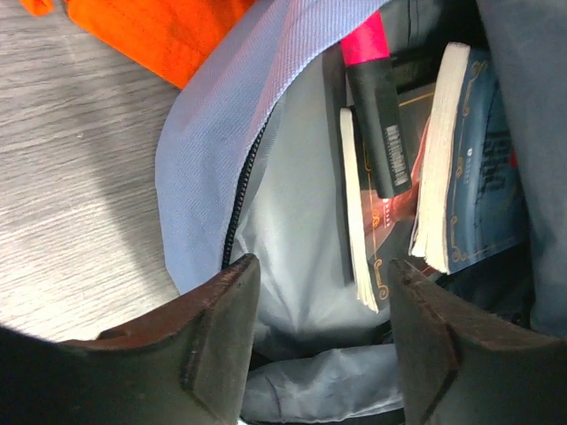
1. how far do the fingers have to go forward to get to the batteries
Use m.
This photo doesn't show any batteries.
